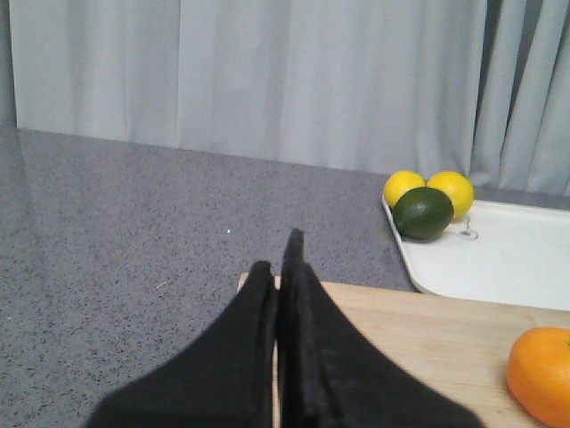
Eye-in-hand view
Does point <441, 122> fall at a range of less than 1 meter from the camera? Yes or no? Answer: Yes
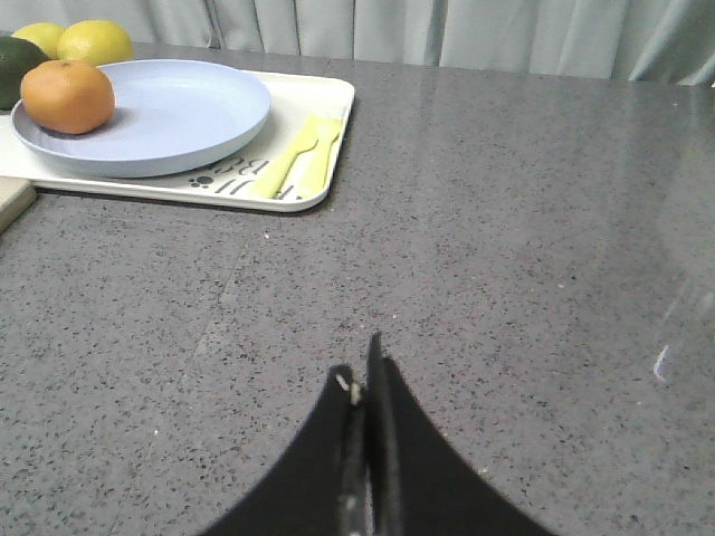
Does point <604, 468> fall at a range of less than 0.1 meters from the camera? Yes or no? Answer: No
